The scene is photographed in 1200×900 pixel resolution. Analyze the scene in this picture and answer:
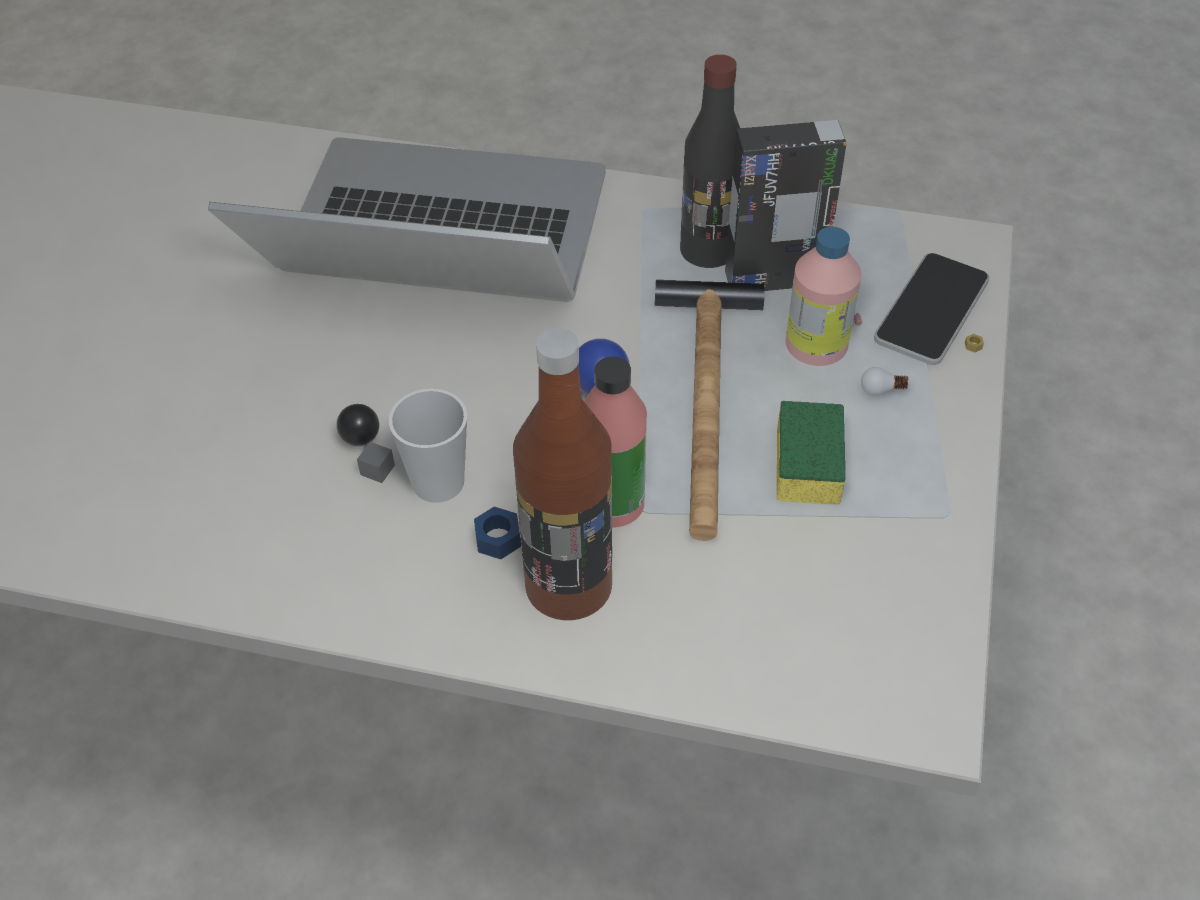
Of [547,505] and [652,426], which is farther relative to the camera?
[652,426]

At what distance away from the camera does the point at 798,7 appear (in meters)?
2.871

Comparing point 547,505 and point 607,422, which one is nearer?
point 547,505

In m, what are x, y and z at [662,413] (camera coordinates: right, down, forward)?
(0.060, -0.035, 1.337)

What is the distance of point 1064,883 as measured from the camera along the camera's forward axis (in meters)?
1.689

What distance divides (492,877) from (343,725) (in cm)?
29.2

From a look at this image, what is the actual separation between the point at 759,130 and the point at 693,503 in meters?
0.362

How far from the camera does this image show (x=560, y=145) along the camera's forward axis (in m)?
2.594

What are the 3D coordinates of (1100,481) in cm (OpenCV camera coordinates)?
(74.5, 4.7, 207.9)

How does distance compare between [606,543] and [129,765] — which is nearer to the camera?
[606,543]

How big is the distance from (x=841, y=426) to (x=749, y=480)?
0.318 feet

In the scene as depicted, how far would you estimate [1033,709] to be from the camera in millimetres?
1839

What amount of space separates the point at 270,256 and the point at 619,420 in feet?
1.553

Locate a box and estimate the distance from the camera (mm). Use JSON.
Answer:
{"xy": [781, 198], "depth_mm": 1347}

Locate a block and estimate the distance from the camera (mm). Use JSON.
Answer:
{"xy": [375, 462], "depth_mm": 1274}

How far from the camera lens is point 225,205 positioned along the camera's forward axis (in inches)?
50.02

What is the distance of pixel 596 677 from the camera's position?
1.156m

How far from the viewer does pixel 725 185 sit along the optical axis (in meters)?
1.381

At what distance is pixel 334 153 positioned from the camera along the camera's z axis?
1.574 metres
